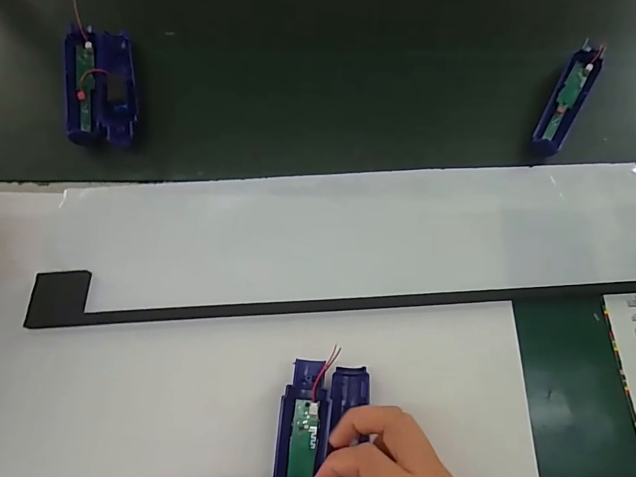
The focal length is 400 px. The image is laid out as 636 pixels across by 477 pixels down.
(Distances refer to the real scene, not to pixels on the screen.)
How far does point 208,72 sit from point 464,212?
35.1 cm

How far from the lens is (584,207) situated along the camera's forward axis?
378mm

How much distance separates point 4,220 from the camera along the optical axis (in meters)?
0.415

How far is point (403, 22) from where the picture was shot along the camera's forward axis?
53.7 cm

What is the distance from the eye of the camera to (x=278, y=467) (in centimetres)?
30.1

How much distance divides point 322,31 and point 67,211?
0.382 m

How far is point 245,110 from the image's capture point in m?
0.531

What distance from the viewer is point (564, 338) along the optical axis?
338mm

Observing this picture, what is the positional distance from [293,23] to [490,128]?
0.298 metres

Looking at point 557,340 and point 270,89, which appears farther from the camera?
point 270,89

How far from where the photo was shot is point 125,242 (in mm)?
403

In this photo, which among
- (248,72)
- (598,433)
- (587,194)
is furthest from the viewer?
(248,72)

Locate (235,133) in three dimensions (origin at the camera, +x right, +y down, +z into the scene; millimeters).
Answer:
(-106, -136, 526)

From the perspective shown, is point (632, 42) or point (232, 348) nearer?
point (232, 348)

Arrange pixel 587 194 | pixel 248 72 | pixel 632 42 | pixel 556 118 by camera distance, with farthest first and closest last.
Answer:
1. pixel 632 42
2. pixel 248 72
3. pixel 556 118
4. pixel 587 194

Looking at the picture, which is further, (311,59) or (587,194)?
(311,59)

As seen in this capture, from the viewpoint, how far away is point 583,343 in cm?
33.5

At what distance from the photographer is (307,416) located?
31.7 centimetres

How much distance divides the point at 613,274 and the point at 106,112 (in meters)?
0.543

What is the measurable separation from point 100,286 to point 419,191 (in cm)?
32.3

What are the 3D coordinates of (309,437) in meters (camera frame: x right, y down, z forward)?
(-0.006, 0.155, 0.312)

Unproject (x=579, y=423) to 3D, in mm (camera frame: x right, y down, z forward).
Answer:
(214, 151, 311)

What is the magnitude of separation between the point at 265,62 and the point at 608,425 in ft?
1.775
